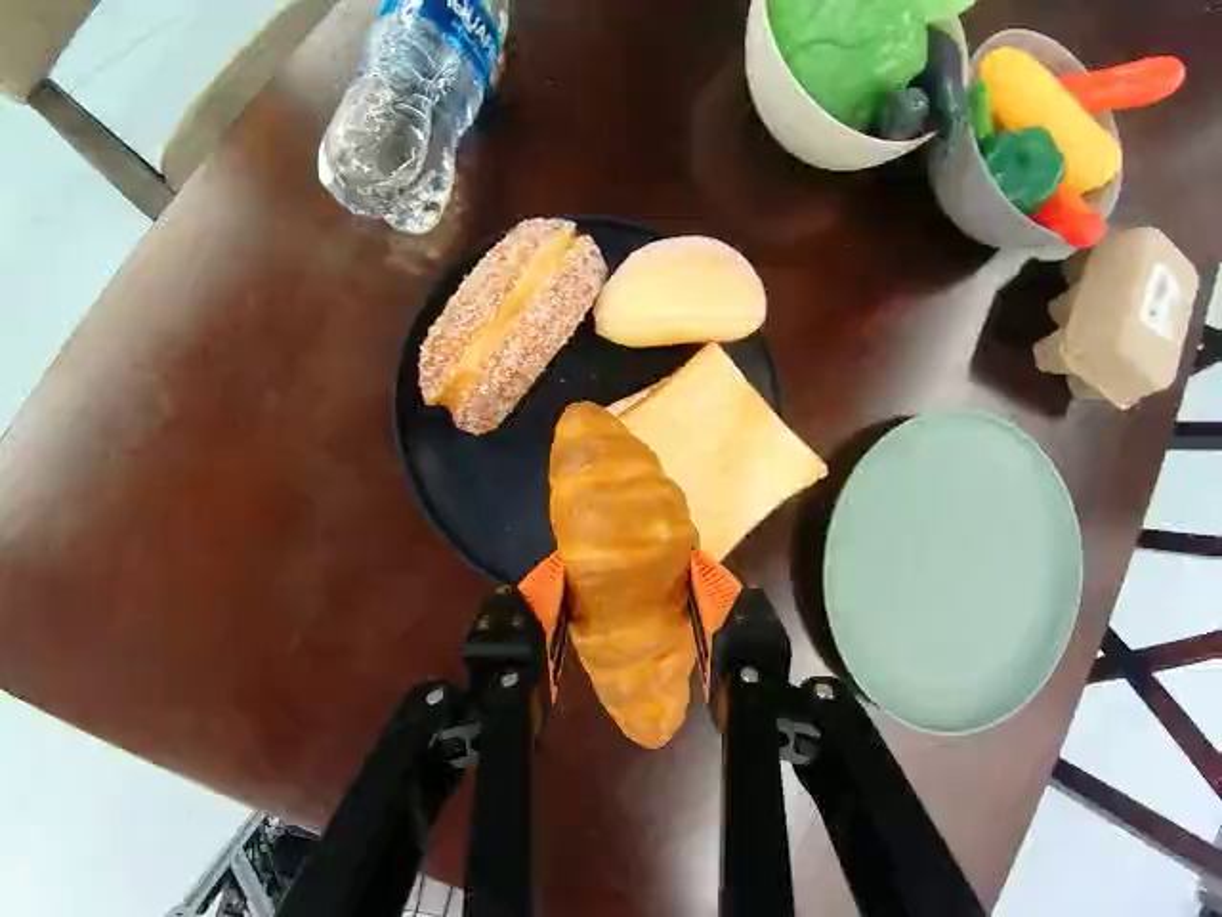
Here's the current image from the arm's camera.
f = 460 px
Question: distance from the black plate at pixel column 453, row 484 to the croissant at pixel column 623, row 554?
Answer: approximately 6.3 inches

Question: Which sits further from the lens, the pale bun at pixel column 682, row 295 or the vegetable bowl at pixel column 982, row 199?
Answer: the vegetable bowl

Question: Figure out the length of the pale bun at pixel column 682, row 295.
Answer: approximately 4.0 inches

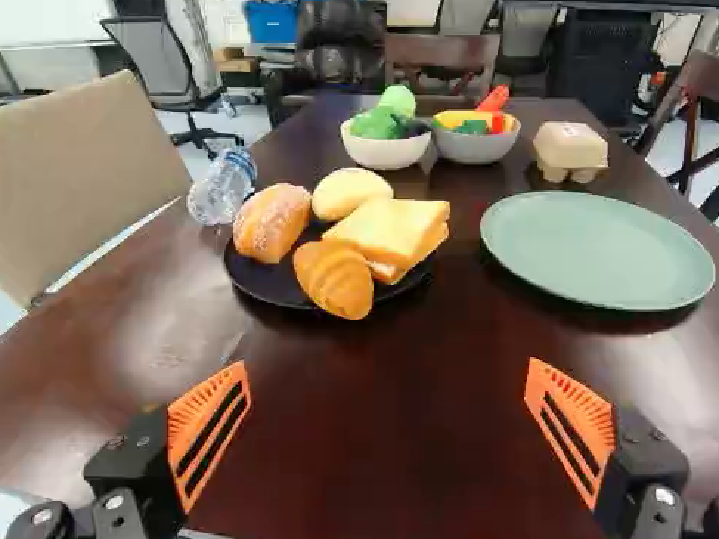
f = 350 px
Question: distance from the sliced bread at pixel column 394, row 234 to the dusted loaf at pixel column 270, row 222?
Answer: approximately 5.5 inches

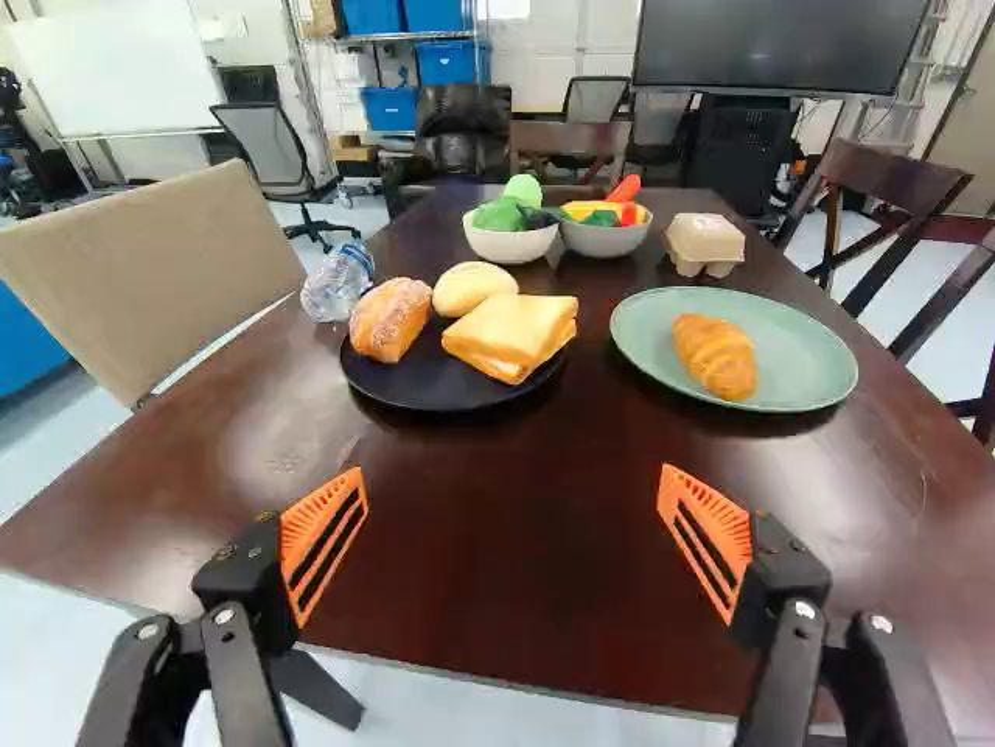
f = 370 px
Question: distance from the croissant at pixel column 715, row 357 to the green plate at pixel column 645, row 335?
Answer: approximately 3.6 inches

